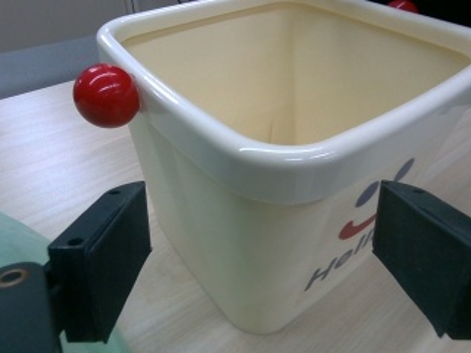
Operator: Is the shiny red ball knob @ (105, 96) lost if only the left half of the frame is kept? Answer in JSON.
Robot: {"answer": "no"}
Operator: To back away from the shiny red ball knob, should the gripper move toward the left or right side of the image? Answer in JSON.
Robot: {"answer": "right"}
